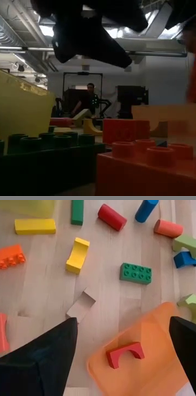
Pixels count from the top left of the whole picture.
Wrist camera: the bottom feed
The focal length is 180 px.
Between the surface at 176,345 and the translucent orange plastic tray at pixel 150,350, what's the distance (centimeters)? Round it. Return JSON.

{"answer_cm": 28}

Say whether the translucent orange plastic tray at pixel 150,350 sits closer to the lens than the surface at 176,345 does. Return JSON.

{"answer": false}

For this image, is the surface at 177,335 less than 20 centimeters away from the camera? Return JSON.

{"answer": true}

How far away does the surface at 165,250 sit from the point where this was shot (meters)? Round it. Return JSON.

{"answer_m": 0.42}

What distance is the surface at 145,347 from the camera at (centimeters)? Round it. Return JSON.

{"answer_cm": 35}

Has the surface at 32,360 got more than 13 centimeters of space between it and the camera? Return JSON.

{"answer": false}

